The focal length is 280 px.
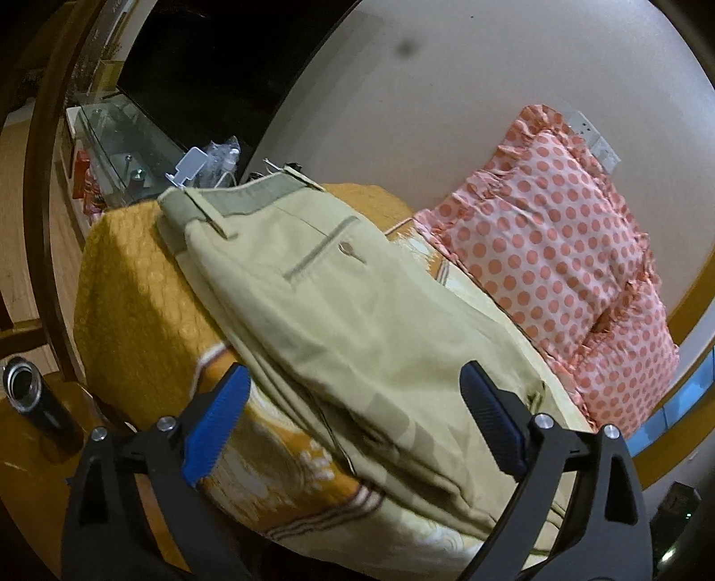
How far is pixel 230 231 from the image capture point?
146mm

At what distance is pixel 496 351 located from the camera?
11.14 inches

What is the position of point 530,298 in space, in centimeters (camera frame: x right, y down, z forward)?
(34.9, 1.2, 47.0)

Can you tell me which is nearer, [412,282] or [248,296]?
[248,296]

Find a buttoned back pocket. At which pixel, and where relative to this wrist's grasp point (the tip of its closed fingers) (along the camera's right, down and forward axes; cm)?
[322,255], offset (-2.3, -6.1, 6.0)

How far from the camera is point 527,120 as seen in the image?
0.455m

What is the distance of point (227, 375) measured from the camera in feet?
0.305

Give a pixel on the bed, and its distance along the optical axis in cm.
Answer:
(134, 291), 11.4 cm

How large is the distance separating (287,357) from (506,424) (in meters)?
0.091

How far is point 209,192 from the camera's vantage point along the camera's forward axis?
0.165 metres

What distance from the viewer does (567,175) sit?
1.375 ft

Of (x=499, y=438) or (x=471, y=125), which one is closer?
(x=499, y=438)

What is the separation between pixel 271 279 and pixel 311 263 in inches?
1.73

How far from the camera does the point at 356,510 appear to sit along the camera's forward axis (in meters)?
0.104

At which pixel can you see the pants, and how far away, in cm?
(358, 322), 16.8 cm

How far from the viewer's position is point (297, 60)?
1.418 ft

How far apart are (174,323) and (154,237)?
0.212 ft

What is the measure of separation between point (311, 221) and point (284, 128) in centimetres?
65.8

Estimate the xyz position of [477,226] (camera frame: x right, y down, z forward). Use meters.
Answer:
(0.235, -0.128, 0.484)

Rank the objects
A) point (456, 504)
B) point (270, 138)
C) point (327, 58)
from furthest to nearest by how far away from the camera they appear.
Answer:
1. point (270, 138)
2. point (327, 58)
3. point (456, 504)
